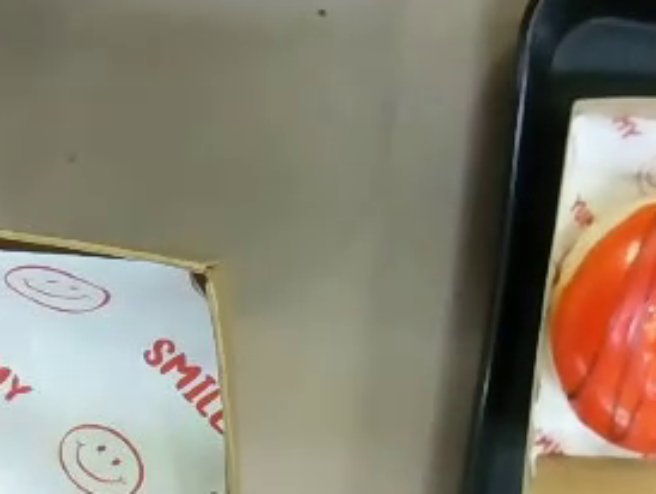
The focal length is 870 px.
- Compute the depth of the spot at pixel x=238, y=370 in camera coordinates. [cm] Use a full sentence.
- The spot at pixel x=238, y=370 sits 32 cm from the camera.
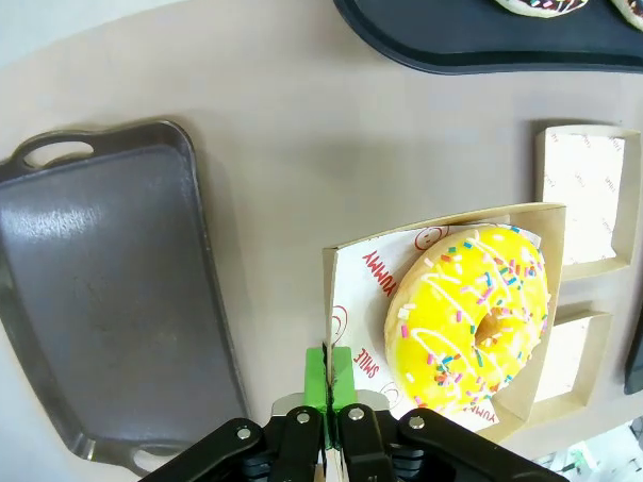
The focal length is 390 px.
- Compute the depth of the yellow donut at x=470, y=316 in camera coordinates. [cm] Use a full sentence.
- The yellow donut at x=470, y=316 sits 15 cm from the camera.
